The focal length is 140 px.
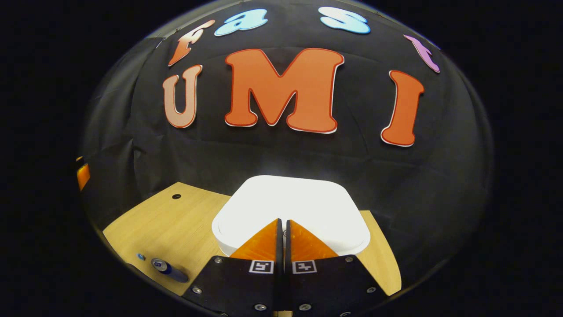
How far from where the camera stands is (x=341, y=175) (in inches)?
18.92

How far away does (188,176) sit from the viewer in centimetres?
64.8

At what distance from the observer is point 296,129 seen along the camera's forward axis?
1.396 ft

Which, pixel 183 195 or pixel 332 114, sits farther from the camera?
pixel 183 195

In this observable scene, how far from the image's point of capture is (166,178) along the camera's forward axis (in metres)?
0.70

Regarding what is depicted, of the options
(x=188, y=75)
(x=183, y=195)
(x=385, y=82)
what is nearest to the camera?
(x=385, y=82)

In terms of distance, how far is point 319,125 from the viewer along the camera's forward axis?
1.335ft

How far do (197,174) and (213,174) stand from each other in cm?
11.3

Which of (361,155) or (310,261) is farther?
(361,155)

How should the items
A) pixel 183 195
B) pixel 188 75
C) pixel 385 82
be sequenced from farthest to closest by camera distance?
pixel 183 195
pixel 188 75
pixel 385 82

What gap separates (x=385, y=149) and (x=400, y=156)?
89 millimetres

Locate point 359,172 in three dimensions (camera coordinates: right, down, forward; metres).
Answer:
(0.283, 0.042, 0.459)

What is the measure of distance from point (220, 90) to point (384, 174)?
2.283 ft

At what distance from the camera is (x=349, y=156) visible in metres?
0.44

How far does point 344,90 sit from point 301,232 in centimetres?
42.3

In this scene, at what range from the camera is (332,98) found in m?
0.36

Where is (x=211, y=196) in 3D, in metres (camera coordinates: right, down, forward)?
(-0.399, 0.220, 0.705)

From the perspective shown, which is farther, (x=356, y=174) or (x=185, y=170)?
(x=185, y=170)

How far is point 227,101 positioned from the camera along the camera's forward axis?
1.360 ft

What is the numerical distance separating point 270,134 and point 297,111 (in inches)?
4.78

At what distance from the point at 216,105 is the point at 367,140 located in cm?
54.1

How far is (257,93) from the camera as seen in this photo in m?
0.38

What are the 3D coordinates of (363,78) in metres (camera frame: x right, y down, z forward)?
(0.250, -0.292, 0.304)
